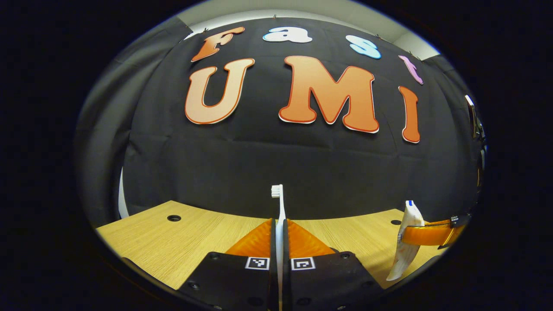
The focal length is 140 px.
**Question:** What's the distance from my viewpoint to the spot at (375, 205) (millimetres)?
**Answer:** Approximately 472 mm

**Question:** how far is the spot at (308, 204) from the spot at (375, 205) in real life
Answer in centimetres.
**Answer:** Approximately 32.6 cm

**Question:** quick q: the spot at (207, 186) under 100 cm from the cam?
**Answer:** Yes

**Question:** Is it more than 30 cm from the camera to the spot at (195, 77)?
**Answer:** Yes

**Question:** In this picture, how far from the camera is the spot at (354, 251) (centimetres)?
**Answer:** Approximately 26.1 cm

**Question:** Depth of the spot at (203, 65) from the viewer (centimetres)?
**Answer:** Approximately 41.1 cm

